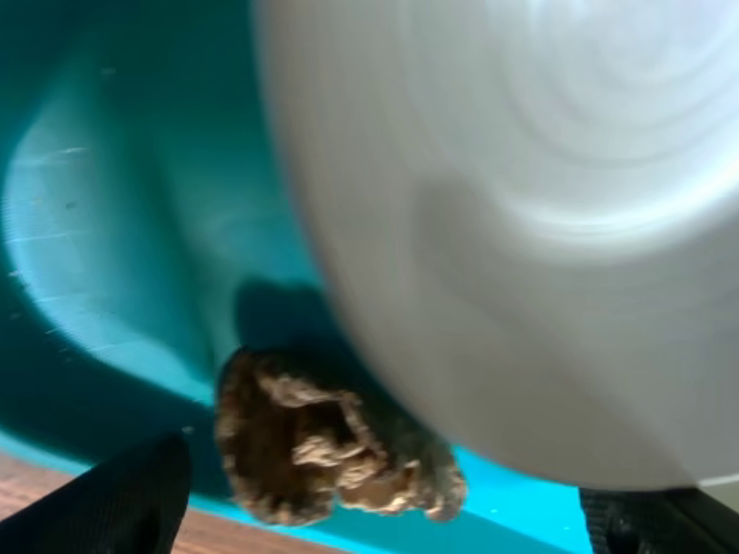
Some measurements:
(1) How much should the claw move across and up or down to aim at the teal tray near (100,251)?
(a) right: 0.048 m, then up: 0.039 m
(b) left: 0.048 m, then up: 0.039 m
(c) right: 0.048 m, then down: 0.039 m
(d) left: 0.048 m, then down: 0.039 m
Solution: (b)
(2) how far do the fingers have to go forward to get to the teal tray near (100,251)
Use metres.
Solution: 0.008 m
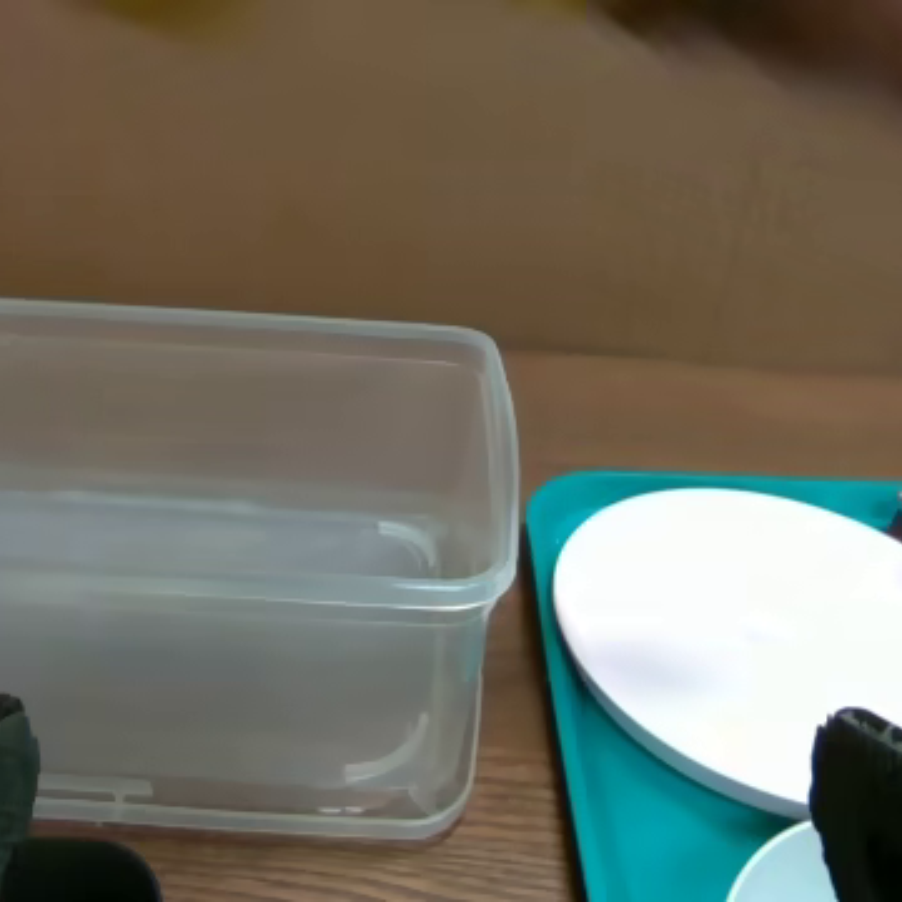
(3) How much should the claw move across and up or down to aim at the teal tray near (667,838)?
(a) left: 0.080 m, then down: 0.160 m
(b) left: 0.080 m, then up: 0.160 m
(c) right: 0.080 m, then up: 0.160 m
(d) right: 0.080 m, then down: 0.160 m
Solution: (d)
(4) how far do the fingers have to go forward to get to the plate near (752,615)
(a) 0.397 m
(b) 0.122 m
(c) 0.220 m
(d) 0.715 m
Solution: (c)
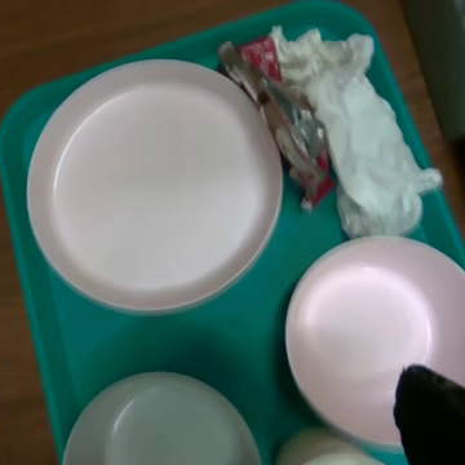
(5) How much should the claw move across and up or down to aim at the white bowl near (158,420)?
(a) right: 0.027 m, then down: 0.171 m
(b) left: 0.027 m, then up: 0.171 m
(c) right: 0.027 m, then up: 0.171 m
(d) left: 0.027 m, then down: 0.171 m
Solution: (d)
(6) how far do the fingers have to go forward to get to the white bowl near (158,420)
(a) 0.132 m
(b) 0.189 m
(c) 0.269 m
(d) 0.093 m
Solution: (a)
